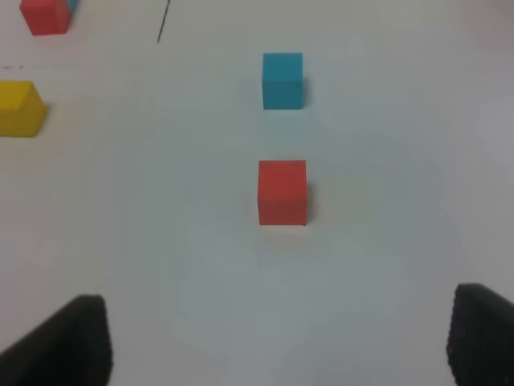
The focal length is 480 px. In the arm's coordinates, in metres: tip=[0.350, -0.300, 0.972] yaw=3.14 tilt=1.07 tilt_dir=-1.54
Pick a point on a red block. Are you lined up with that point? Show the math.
Red block: at (282, 190)
Where the gripper would land if lowered straight down: below the image
Offset right in the image ≈ 0.006 m
Offset up in the image ≈ 0.177 m
Image right, in the arm's axes = (cos(yaw), sin(yaw)) = (cos(3.14), sin(3.14)) = (-1.000, 0.002)
Image up, in the arm's axes = (-sin(yaw), cos(yaw)) = (-0.002, -1.000)
Move = offset right × image right + offset up × image up = 0.006 × (-1.000, 0.002) + 0.177 × (-0.002, -1.000) = (-0.006, -0.177) m
Target = tip + move = (0.350, -0.300) + (-0.006, -0.177) = (0.344, -0.477) m
Distance to move = √((-0.006)² + (-0.177)²) = 0.177 m
Lined up (within 0.02 m)? 0.177 ≥ 0.02, so no
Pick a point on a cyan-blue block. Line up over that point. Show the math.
Cyan-blue block: at (282, 80)
Where the gripper would land if lowered straight down: below the image
Offset right in the image ≈ 0.012 m
Offset up in the image ≈ 0.303 m
Image right, in the arm's axes = (cos(yaw), sin(yaw)) = (cos(3.14), sin(3.14)) = (-1.000, 0.002)
Image up, in the arm's axes = (-sin(yaw), cos(yaw)) = (-0.002, -1.000)
Move = offset right × image right + offset up × image up = 0.012 × (-1.000, 0.002) + 0.303 × (-0.002, -1.000) = (-0.013, -0.303) m
Target = tip + move = (0.350, -0.300) + (-0.013, -0.303) = (0.337, -0.603) m
Distance to move = √((-0.013)² + (-0.303)²) = 0.303 m
Lined up before moving (within 0.02 m)? 0.303 ≥ 0.02, so no
